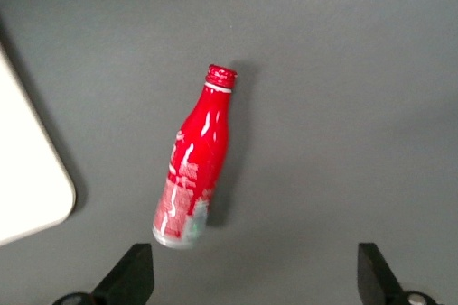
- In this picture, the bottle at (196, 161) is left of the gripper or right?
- Left
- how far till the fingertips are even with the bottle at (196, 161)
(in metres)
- 0.166 m
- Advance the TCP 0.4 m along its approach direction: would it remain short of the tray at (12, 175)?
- No
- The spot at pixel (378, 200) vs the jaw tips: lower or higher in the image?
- Higher
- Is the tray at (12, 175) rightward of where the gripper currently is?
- No
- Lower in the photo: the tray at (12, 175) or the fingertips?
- The fingertips
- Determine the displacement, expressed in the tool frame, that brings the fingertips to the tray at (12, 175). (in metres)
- 0.279 m to the left, 0.025 m down and 0.222 m forward
